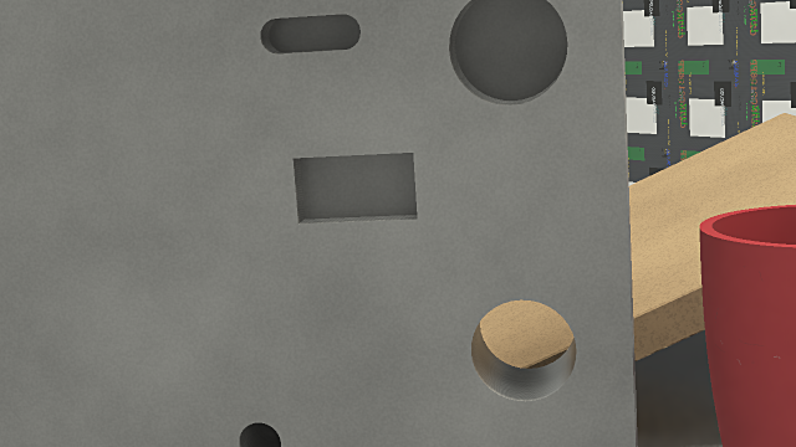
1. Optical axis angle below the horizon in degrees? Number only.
9
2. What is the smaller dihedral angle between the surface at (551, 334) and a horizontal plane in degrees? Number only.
23
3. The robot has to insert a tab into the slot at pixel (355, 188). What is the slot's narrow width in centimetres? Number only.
1.7
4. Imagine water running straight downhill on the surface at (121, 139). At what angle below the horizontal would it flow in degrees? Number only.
90
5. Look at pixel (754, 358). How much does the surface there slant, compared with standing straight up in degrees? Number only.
4
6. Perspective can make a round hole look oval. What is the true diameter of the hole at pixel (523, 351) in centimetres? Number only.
2.6
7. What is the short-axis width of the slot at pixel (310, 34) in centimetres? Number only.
0.9
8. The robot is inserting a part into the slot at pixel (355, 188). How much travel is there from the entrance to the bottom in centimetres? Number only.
0.7
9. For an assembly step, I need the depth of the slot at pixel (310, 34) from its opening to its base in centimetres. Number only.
0.9
